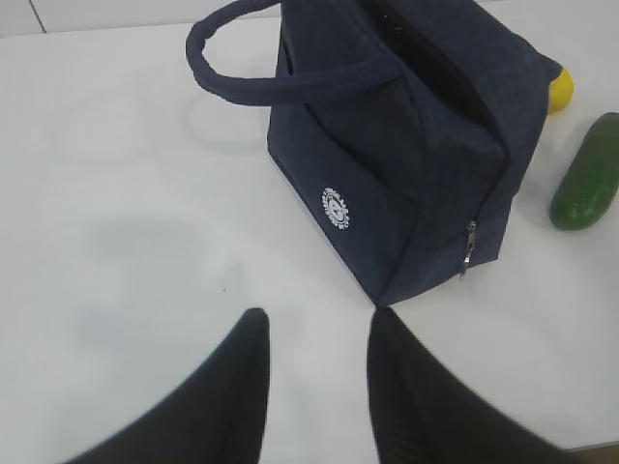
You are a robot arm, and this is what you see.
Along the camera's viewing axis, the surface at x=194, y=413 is 7.4 centimetres out.
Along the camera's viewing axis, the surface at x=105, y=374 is 29.9 centimetres out.
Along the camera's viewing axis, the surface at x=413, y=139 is 22.8 centimetres out.
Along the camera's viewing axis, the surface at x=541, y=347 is 32.4 centimetres out.
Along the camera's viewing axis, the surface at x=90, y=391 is 29.2 centimetres out.
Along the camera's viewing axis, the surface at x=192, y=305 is 33.0 centimetres out.
